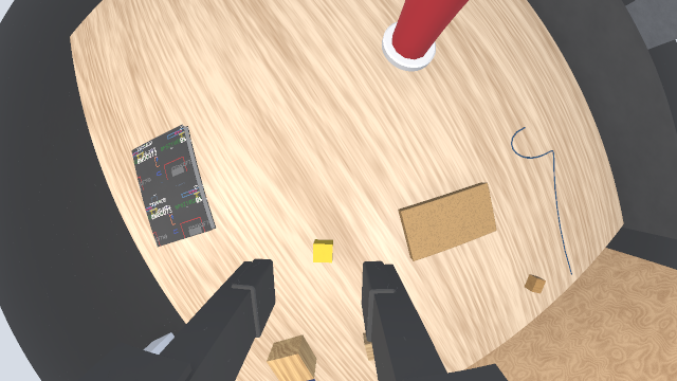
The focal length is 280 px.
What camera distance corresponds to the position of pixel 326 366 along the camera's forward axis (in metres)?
0.450

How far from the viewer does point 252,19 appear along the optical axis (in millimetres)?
413

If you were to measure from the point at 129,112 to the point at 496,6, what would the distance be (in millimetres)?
759

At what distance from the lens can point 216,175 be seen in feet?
1.412

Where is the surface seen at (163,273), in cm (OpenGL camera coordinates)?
(-33.5, -15.9, -44.2)

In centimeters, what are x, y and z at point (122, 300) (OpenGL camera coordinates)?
(-137.0, -69.3, -128.6)

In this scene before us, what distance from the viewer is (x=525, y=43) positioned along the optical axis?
1.349ft

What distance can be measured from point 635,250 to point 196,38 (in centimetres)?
285.0

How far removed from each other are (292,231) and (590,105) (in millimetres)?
673

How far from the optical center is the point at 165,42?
415 millimetres

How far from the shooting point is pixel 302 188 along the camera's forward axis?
431 mm

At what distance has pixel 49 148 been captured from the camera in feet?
4.040

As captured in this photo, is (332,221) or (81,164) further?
(81,164)

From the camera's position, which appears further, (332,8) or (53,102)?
(53,102)

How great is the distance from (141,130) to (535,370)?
3.172 feet

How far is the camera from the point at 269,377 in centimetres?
45.3

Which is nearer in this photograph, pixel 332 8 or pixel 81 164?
pixel 332 8
